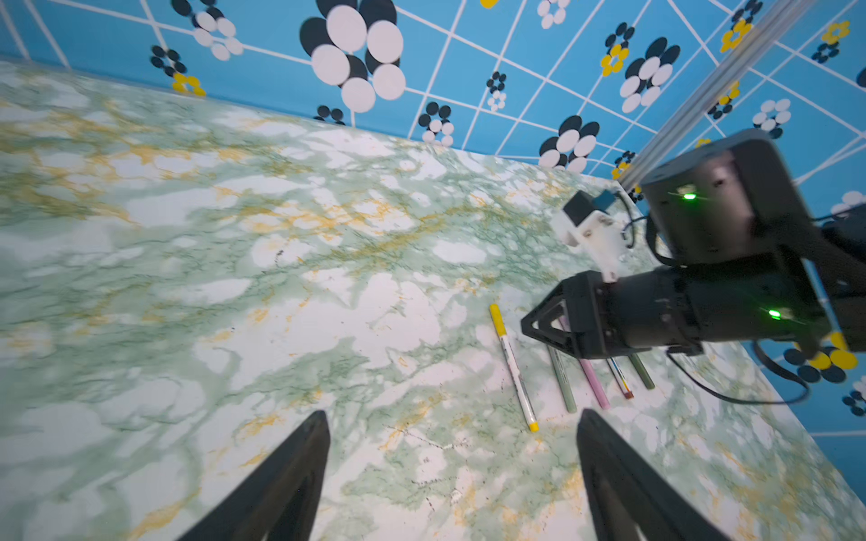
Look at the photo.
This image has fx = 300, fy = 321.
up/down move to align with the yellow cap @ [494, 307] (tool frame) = 14.5 cm down.
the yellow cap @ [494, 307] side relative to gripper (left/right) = Right.
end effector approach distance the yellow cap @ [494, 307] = 25.8 cm.
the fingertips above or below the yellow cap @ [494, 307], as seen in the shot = Below.
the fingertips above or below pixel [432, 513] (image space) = Above.
